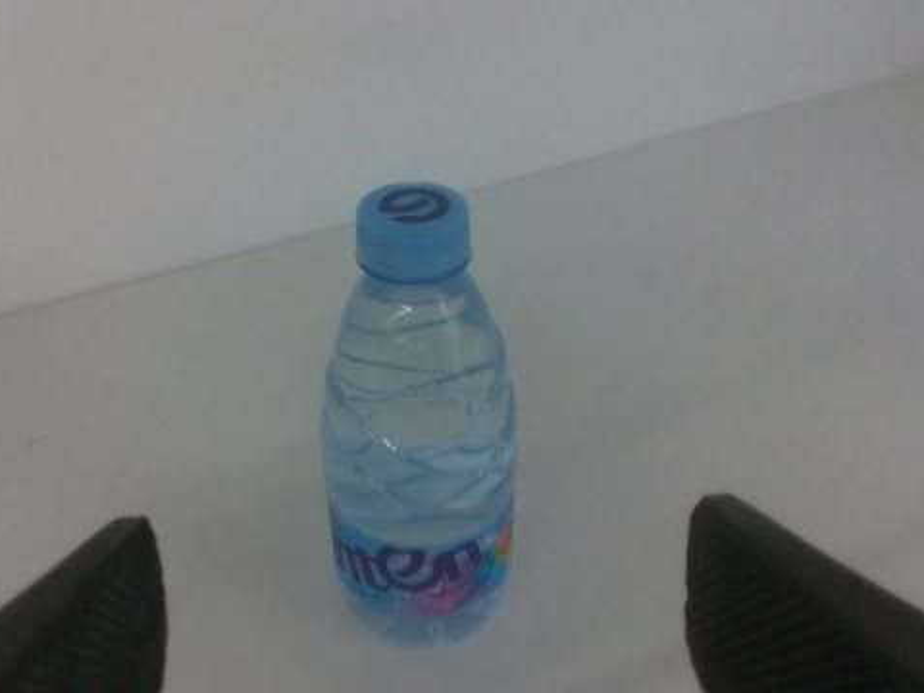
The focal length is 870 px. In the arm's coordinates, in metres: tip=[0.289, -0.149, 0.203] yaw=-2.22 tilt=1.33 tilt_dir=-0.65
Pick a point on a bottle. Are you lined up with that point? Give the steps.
Bottle: at (422, 414)
Going straight down, the gripper lands: below the picture
Gap right in the picture ~ 0.002 m
Gap up in the picture ~ 0.111 m
Picture right, in the arm's axes = (cos(yaw), sin(yaw)) = (cos(-2.22), sin(-2.22)) = (-0.605, -0.797)
Picture up, in the arm's axes = (-sin(yaw), cos(yaw)) = (0.797, -0.605)
Move = gap right * picture right + gap up * picture up = 0.002 * (-0.605, -0.797) + 0.111 * (0.797, -0.605) = (0.087, -0.069) m
New position = tip + move = (0.289, -0.149) + (0.087, -0.069) = (0.376, -0.218) m
Length of the move = sqrt(0.087**2 + (-0.069)**2) = 0.111 m
Lined up (within 0.02 m)? 0.111 >= 0.02, so no
